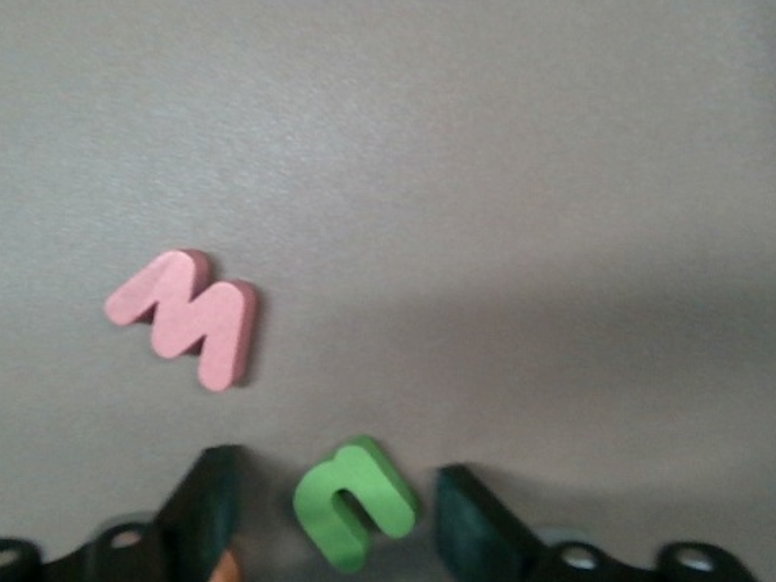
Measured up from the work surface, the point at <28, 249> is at 0mm.
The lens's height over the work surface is 146mm.
